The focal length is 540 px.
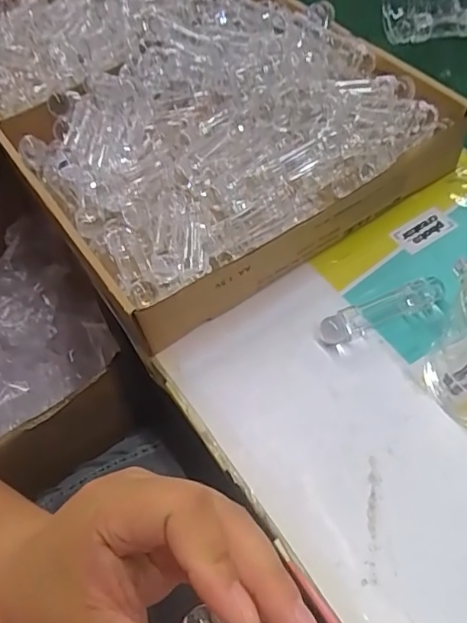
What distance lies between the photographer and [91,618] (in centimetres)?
17.1

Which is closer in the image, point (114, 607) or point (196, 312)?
point (114, 607)

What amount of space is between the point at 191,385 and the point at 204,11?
37.0cm

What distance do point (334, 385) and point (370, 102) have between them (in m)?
0.242

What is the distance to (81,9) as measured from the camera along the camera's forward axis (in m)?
0.644

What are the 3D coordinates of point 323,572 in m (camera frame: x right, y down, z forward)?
(0.055, 0.159, 0.311)

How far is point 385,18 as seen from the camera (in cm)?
64.8

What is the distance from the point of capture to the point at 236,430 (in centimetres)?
37.7

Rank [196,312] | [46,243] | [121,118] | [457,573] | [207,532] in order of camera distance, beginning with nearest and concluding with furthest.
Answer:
[207,532], [457,573], [196,312], [121,118], [46,243]

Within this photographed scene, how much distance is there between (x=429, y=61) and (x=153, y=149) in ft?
1.250

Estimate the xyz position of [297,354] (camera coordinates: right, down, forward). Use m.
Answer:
(0.047, 0.033, 0.398)

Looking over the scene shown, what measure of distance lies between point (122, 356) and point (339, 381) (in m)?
0.240

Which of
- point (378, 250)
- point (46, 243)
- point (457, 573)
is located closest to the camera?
point (457, 573)

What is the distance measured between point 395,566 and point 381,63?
41.6 cm

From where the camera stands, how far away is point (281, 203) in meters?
0.432

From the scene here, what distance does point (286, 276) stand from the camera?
1.432 feet

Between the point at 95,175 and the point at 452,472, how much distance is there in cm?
34.3

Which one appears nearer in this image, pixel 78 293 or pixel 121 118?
pixel 121 118

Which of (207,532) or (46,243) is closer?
(207,532)

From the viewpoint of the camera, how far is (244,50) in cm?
50.7

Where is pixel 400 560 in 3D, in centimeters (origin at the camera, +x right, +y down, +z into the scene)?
(10.0, 14.9, 30.7)

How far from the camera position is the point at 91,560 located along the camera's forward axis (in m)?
0.173

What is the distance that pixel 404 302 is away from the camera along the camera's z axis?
15.91 inches
